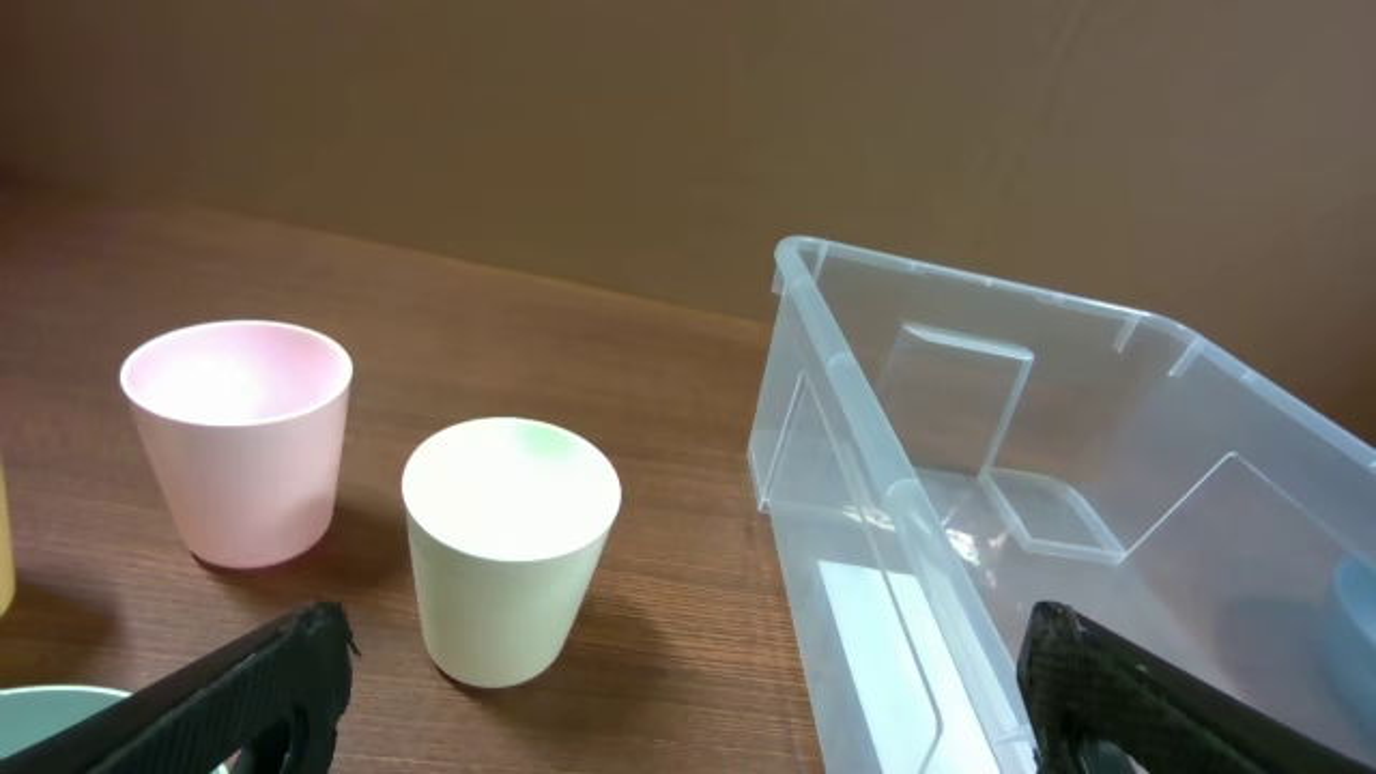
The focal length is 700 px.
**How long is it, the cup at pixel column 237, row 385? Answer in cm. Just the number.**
10.2

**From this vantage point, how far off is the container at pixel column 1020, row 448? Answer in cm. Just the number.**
47.6

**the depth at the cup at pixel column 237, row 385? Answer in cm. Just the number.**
30.2

